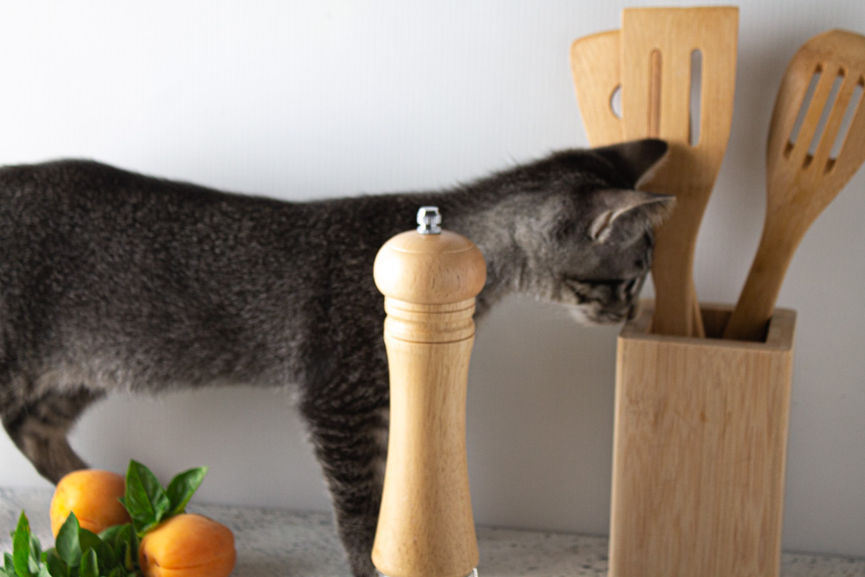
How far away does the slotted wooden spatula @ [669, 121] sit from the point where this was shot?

69.9 cm

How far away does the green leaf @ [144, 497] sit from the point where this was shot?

70.2 cm

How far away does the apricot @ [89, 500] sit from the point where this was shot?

72.0 cm

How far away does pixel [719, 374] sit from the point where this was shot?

65.5 cm

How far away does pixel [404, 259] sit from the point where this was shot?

54.6 cm

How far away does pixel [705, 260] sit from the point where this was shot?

74.8 cm

